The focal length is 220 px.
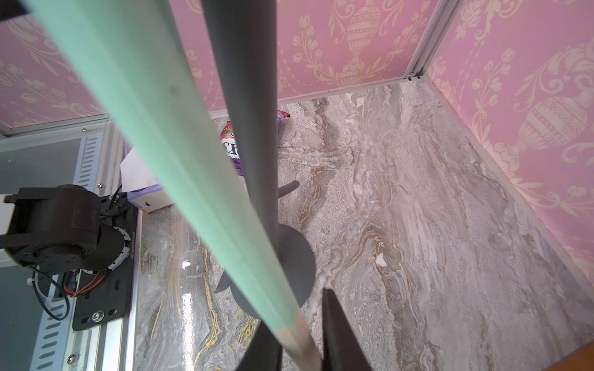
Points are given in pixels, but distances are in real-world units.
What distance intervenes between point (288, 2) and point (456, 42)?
0.42 meters

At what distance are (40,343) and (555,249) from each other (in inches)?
32.91

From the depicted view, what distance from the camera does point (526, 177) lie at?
43.8 cm

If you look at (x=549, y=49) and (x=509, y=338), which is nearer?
(x=509, y=338)

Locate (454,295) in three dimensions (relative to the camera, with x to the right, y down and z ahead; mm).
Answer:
(256, 167, 357)

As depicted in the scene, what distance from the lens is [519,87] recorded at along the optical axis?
1.363 ft

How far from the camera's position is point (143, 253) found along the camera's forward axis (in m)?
0.38

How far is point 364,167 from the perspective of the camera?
18.12 inches

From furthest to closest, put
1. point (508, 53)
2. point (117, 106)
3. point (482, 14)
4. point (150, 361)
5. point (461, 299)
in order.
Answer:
1. point (482, 14)
2. point (508, 53)
3. point (461, 299)
4. point (150, 361)
5. point (117, 106)

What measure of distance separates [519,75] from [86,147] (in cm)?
88.5

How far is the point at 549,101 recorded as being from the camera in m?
0.38

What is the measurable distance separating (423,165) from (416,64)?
33.0cm

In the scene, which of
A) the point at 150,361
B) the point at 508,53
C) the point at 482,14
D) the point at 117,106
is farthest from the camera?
the point at 482,14

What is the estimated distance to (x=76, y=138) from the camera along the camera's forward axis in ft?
1.57

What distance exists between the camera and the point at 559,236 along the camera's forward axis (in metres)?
0.40

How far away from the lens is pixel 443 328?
13.27 inches

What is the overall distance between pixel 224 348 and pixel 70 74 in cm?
54.6

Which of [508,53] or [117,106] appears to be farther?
[508,53]

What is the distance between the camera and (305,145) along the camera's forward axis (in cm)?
48.2

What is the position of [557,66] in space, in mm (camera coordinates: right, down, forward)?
(443, -189, 357)

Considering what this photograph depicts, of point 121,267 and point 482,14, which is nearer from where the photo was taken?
point 121,267

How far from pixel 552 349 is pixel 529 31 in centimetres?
49.5

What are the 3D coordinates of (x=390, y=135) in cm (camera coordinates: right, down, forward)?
(21.7, -10.9, 49.9)
